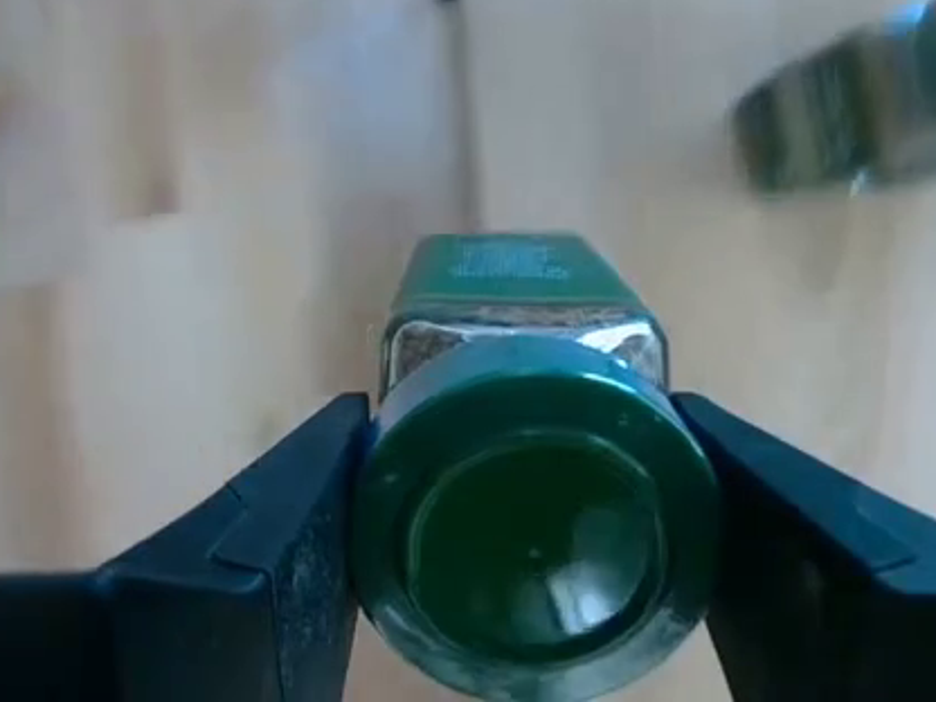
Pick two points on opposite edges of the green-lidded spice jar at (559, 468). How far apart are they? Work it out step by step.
Real size ~ 3.8 cm
Edges: (363, 468), (712, 468)
Size in the image = 712 - 363 = 349 px
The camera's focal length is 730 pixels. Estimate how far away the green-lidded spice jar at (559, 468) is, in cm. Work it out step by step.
Depth = focal length * real size / size in the image = 730 * 3.8 / 349 = 7.9 cm
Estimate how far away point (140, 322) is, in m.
0.29
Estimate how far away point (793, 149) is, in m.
0.25
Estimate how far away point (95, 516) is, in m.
0.29
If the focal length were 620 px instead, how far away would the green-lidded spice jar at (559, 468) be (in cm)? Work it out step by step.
Depth = focal length * real size / size in the image = 620 * 3.8 / 349 = 6.8 cm
